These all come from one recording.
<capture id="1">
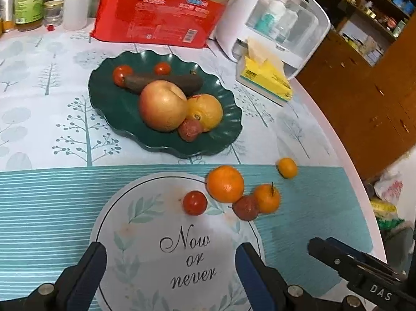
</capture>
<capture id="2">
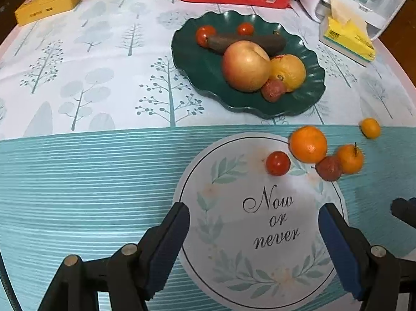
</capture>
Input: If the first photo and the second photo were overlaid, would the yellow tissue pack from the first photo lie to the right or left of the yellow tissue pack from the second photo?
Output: left
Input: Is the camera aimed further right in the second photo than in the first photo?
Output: no
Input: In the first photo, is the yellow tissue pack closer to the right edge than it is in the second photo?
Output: no
